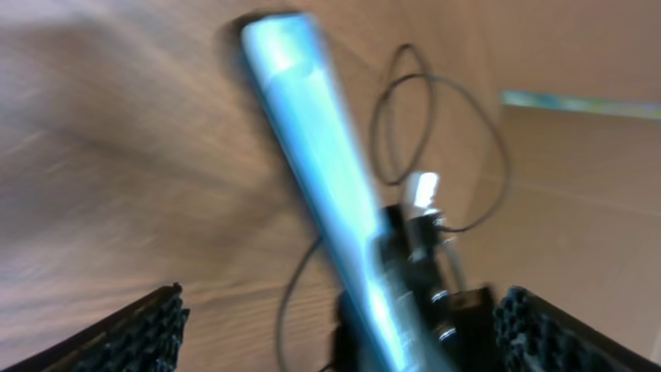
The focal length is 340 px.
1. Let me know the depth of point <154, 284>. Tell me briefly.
Depth: 10.3 inches.
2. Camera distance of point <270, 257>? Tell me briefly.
Somewhere near 14.0 inches.
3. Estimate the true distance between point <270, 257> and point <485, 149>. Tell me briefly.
30.0 inches
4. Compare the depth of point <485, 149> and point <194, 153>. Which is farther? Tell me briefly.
That would be point <485, 149>.
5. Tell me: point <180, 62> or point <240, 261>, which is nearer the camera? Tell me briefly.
Point <180, 62>.
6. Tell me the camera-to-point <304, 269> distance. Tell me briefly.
I'd estimate 16.0 inches.
